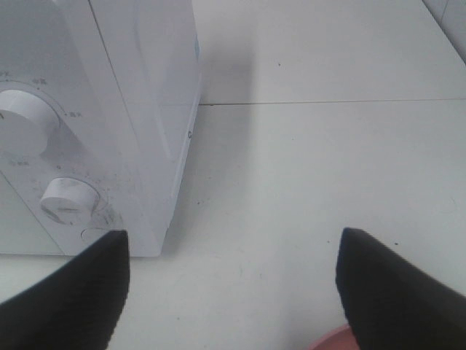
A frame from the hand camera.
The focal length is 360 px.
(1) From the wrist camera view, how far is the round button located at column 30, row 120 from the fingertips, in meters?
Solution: 0.150
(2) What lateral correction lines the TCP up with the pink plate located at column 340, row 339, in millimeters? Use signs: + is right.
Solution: 80
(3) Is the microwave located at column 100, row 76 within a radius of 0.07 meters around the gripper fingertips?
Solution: no
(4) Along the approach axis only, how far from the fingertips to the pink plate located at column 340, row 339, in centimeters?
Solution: 10.0
